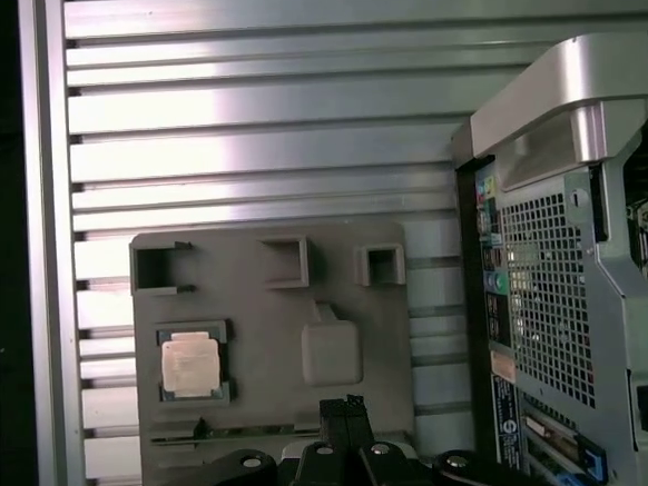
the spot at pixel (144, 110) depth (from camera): 35.9 cm
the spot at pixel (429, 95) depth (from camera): 36.8 cm
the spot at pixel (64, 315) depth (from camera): 35.0 cm
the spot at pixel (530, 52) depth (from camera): 37.3 cm
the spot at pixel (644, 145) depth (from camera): 35.1 cm
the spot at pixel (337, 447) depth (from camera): 11.3 cm
